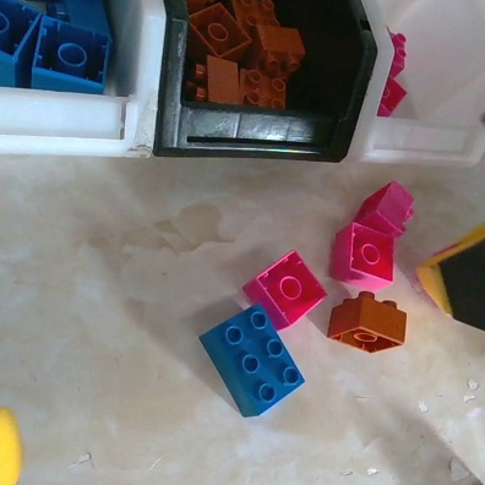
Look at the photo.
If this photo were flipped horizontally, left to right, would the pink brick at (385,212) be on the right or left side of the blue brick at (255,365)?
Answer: Left.
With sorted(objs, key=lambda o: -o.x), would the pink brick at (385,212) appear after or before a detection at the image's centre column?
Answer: Before.
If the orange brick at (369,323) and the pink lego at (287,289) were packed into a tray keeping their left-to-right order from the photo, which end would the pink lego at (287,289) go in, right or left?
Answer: Left.
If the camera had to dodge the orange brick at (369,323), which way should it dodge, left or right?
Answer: Left.
